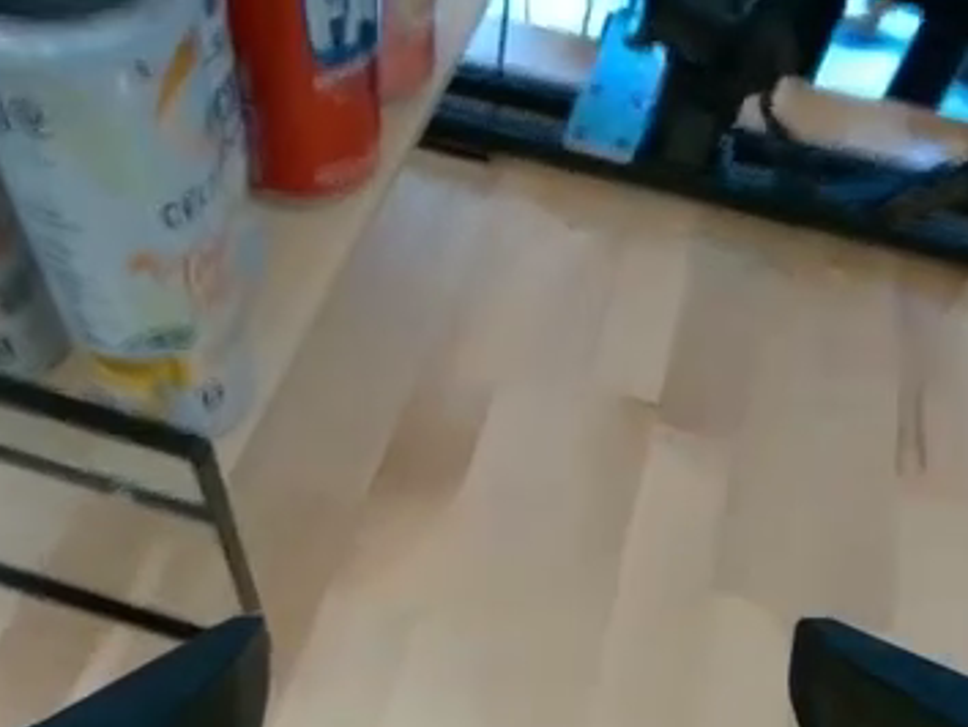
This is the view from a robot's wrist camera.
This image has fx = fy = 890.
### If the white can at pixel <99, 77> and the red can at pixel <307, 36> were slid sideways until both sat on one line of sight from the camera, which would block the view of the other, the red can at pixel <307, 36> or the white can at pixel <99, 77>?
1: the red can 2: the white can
2

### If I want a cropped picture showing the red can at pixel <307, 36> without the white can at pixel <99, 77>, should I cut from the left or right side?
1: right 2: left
2

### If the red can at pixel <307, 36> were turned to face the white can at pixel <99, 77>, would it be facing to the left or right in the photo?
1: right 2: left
2

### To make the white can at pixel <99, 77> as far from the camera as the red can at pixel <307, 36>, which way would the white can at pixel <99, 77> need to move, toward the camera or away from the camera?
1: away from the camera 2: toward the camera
1

